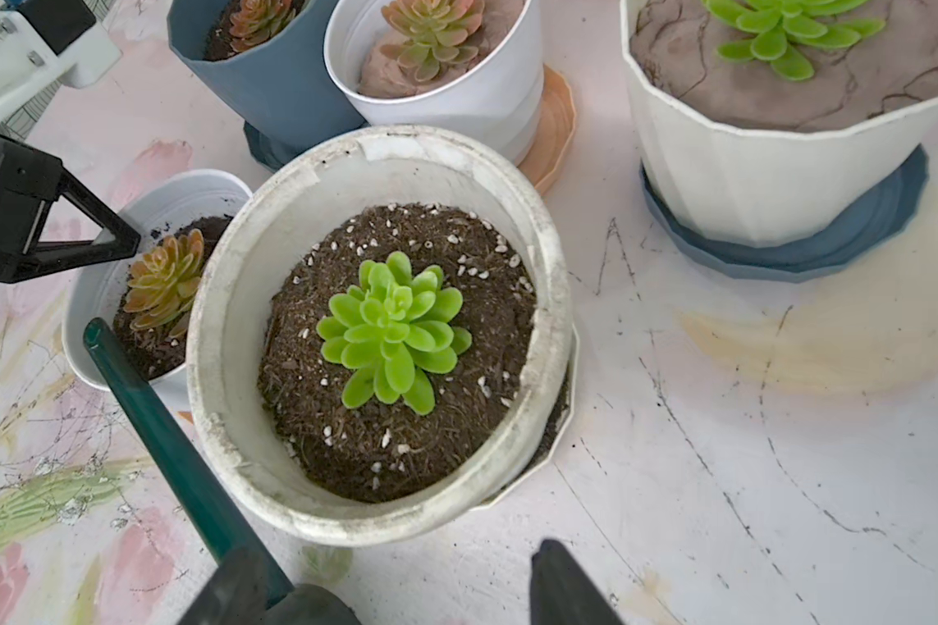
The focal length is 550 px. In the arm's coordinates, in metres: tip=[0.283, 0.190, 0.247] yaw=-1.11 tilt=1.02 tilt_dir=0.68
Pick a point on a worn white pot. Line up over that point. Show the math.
Worn white pot: at (399, 163)
Spot straight below the gripper: (543, 590)
Offset right in the image ~ -0.028 m
Offset up in the image ~ 0.156 m
Image right, in the arm's axes = (cos(yaw), sin(yaw)) = (cos(-1.11), sin(-1.11)) = (0.445, -0.896)
Image up, in the arm's axes = (-sin(yaw), cos(yaw)) = (0.896, 0.445)
Move = offset right * image right + offset up * image up = -0.028 * (0.445, -0.896) + 0.156 * (0.896, 0.445) = (0.127, 0.095) m
New position = tip + move = (0.283, 0.190) + (0.127, 0.095) = (0.410, 0.285) m
Length of the move = sqrt(0.127**2 + 0.095**2) = 0.159 m
Already lined up (within 0.02 m)? 0.159 >= 0.02, so no
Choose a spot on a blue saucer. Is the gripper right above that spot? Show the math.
Blue saucer: at (875, 218)
Spot straight below the gripper: (543, 590)
Offset right in the image ~ 0.191 m
Offset up in the image ~ 0.158 m
Image right, in the arm's axes = (cos(yaw), sin(yaw)) = (cos(-1.11), sin(-1.11)) = (0.445, -0.896)
Image up, in the arm's axes = (-sin(yaw), cos(yaw)) = (0.896, 0.445)
Move = offset right * image right + offset up * image up = 0.191 * (0.445, -0.896) + 0.158 * (0.896, 0.445) = (0.227, -0.101) m
New position = tip + move = (0.283, 0.190) + (0.227, -0.101) = (0.510, 0.089) m
Length of the move = sqrt(0.227**2 + (-0.101)**2) = 0.248 m
Lined up (within 0.02 m)? 0.248 >= 0.02, so no
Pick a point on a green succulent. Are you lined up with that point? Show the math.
Green succulent: at (388, 331)
Spot straight below the gripper: (543, 590)
Offset right in the image ~ -0.035 m
Offset up in the image ~ 0.083 m
Image right, in the arm's axes = (cos(yaw), sin(yaw)) = (cos(-1.11), sin(-1.11)) = (0.445, -0.896)
Image up, in the arm's axes = (-sin(yaw), cos(yaw)) = (0.896, 0.445)
Move = offset right * image right + offset up * image up = -0.035 * (0.445, -0.896) + 0.083 * (0.896, 0.445) = (0.059, 0.068) m
New position = tip + move = (0.283, 0.190) + (0.059, 0.068) = (0.342, 0.258) m
Length of the move = sqrt(0.059**2 + 0.068**2) = 0.090 m
Lined up (within 0.02 m)? 0.090 >= 0.02, so no
